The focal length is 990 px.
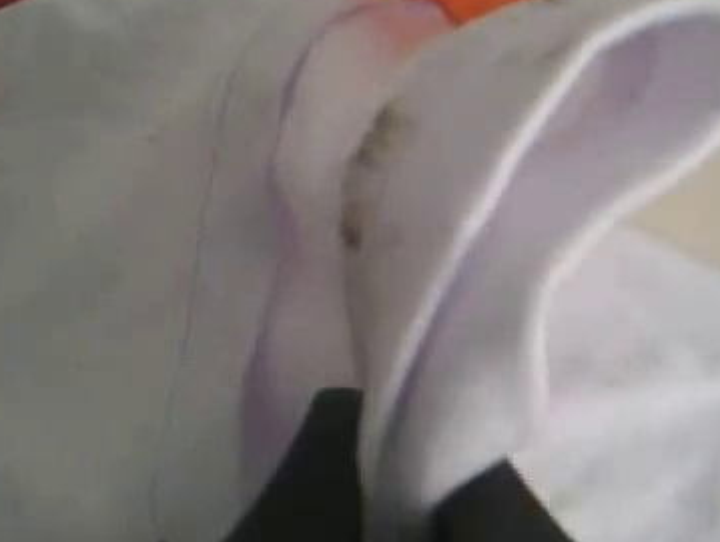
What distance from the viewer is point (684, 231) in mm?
312

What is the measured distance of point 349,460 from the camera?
0.098 metres

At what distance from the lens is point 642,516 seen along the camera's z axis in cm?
28.6

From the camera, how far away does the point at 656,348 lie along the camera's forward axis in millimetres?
296

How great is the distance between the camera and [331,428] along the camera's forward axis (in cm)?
10.5

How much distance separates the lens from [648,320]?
0.986ft

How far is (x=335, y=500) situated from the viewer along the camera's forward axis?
0.296 ft

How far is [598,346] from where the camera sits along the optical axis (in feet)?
0.969

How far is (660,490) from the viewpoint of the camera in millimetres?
289
